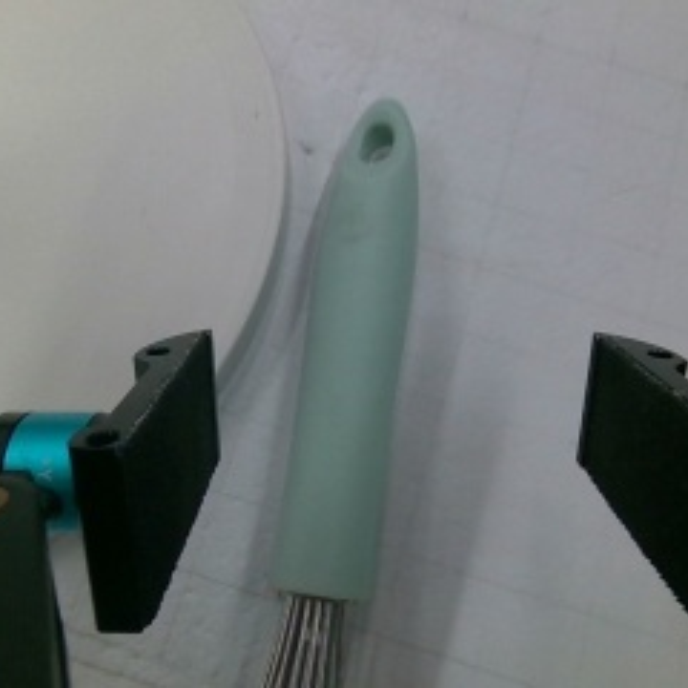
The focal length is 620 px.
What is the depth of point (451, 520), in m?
0.150
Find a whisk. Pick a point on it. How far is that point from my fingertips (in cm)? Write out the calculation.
Where the fingertips would meet: pixel (398, 379), depth ≈ 11.2 cm
Whisk: pixel (348, 356), depth ≈ 14.2 cm
Ahead = object depth - fingertip depth = 14.2 - 11.2 = 3.0 cm
Right of the fingertips ≈ -0.8 cm
Down from the fingertips ≈ -0.3 cm
Distance = √(ahead² + right² + down²) = √(3.0² + (-0.8)² + (-0.3)²) = 3.1 cm
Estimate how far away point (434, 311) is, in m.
0.166
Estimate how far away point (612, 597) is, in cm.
14.8
